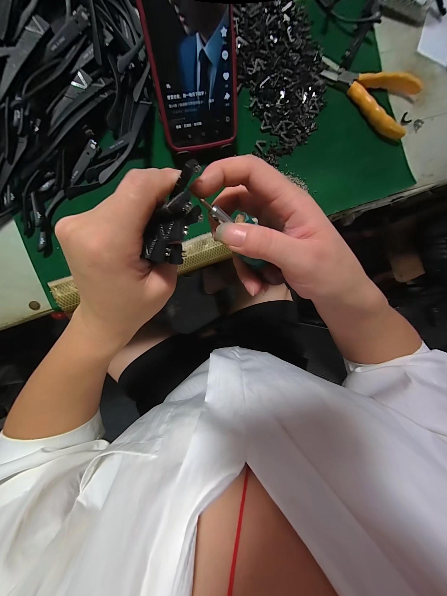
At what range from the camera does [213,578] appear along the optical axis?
0.127m

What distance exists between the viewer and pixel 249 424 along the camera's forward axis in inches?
7.47

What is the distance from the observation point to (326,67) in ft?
0.884

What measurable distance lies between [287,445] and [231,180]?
21.0cm

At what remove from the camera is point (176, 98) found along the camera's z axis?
0.678 ft

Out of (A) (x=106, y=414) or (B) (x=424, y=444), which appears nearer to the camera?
(B) (x=424, y=444)

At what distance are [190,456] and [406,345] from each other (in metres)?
0.263

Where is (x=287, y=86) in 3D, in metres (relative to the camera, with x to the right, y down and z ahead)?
(0.079, -0.263, 0.256)

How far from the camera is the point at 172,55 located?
0.187 m

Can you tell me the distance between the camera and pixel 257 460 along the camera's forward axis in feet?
0.545

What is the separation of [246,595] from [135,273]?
0.200m

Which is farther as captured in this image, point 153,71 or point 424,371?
point 424,371

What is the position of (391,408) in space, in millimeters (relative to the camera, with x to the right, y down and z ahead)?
(165, 108, 202)

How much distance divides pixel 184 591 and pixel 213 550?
0.028m

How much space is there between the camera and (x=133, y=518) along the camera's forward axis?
146 millimetres

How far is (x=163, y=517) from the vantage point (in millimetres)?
142

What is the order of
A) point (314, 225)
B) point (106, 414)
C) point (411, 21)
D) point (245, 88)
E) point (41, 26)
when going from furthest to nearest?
point (106, 414) > point (411, 21) > point (245, 88) > point (41, 26) > point (314, 225)

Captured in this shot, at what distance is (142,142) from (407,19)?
1.388 feet

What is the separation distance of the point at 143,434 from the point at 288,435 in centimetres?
14.3

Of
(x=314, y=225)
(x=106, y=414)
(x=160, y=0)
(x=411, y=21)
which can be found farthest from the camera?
(x=106, y=414)

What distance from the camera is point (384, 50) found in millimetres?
297

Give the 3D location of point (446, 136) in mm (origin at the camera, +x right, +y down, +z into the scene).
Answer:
(336, -244, 311)
